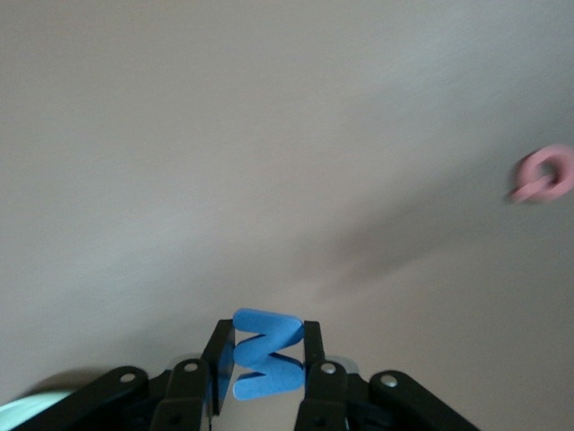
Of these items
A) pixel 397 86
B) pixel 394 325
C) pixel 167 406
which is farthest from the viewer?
pixel 394 325

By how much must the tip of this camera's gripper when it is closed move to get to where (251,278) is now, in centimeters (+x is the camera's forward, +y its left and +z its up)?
(8.6, 1.7, 2.0)

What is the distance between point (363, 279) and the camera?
0.244m

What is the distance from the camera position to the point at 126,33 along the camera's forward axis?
234 millimetres

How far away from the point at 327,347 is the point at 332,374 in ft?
0.477

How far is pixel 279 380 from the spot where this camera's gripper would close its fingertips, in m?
0.021

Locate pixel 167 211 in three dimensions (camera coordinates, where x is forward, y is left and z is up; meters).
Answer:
(0.248, 0.088, 0.006)

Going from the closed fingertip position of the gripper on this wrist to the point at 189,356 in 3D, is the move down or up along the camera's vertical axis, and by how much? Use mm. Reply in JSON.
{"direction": "down", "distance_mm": 40}

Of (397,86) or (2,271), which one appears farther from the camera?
(2,271)

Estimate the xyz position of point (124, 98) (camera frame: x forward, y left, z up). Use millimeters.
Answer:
(240, 115, 84)

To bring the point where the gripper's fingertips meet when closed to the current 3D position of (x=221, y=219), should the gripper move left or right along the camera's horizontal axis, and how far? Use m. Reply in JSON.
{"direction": "left", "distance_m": 0.038}

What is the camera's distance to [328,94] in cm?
23.0

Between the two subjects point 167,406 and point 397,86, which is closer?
point 167,406

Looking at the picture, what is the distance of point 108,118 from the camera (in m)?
0.243

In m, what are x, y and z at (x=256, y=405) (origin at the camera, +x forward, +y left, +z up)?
(0.262, 0.026, -0.141)

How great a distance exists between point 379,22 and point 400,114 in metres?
0.060

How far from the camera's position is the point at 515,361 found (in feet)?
0.796

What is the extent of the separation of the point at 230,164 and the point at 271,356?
13.8 cm

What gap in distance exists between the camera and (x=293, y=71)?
9.04 inches

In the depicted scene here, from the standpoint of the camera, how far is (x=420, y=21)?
0.220 metres

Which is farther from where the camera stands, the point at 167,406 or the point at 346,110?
the point at 346,110

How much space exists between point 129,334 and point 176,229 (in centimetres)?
9.1

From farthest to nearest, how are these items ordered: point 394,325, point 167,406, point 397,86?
point 394,325 > point 397,86 > point 167,406

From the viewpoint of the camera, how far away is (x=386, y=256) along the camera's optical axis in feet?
0.789

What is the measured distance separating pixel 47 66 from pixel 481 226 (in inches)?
12.58

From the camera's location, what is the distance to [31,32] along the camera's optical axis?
239 millimetres

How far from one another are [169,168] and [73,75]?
0.093m
